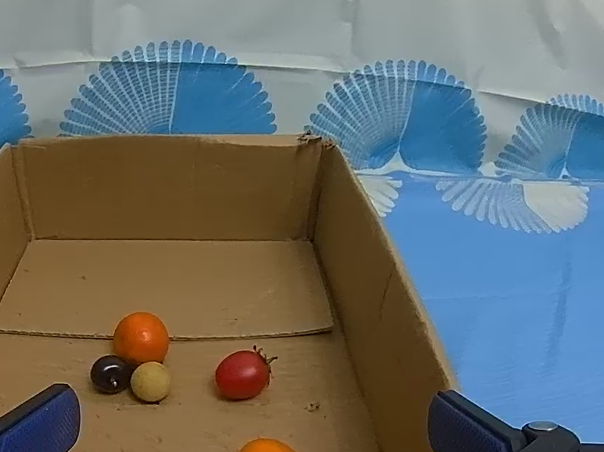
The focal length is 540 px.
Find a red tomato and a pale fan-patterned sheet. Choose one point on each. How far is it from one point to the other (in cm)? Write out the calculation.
Red tomato: pixel (242, 374), depth ≈ 33.3 cm
Pale fan-patterned sheet: pixel (189, 22), depth ≈ 59.1 cm
Gap across the image ≈ 36.6 cm
Depth gap = 59.1 − 33.3 = 25.8 cm
Straight-line distance = √(gap across the image² + depth gap²) = √(36.6² + 25.8²) = 44.8 cm
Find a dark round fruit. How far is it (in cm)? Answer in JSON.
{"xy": [110, 374], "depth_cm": 33.5}
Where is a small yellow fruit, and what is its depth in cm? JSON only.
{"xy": [151, 382], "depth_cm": 33.1}
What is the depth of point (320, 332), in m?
0.394
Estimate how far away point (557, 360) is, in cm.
40.4
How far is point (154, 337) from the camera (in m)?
0.349
